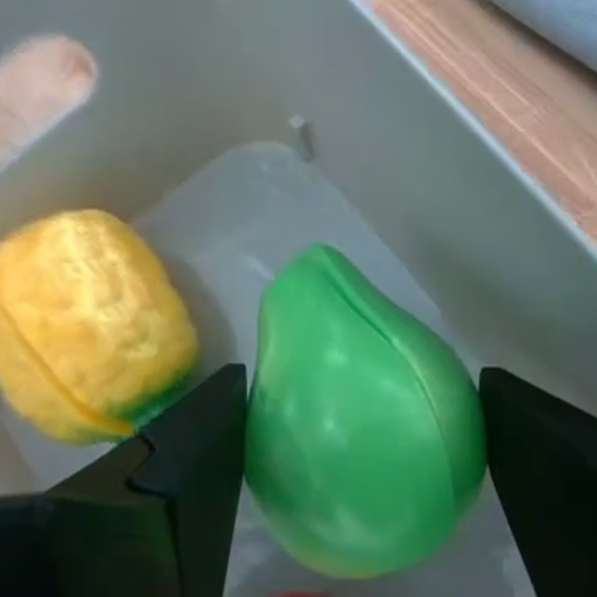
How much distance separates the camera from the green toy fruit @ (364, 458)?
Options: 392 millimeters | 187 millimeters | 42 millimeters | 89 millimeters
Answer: 89 millimeters
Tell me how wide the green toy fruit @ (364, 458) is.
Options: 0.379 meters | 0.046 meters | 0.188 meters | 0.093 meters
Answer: 0.046 meters
